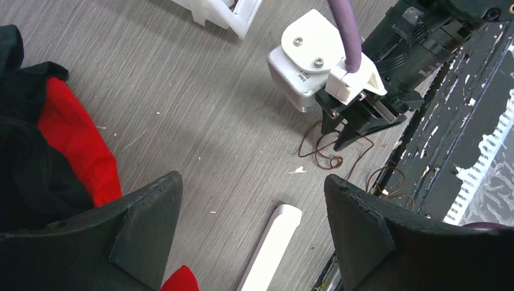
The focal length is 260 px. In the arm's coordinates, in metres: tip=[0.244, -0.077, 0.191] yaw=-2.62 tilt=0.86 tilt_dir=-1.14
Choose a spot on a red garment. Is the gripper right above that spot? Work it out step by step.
Red garment: pixel (66, 127)
Going straight down, the gripper lands at: (240, 159)
Offset right in the image: about -0.196 m
Offset up in the image: about 0.039 m
Image right, in the arm's axes = (cos(yaw), sin(yaw)) = (cos(-2.62), sin(-2.62)) = (-0.867, -0.498)
Image up, in the arm's axes = (-sin(yaw), cos(yaw)) = (0.498, -0.867)
Move = offset right * image right + offset up * image up = -0.196 * (-0.867, -0.498) + 0.039 * (0.498, -0.867) = (0.189, 0.064) m
New position = tip + move = (0.244, -0.077) + (0.189, 0.064) = (0.433, -0.013) m
Length of the move = sqrt(0.189^2 + 0.064^2) = 0.200 m
Lined up (within 0.02 m)? 0.200 >= 0.02, so no
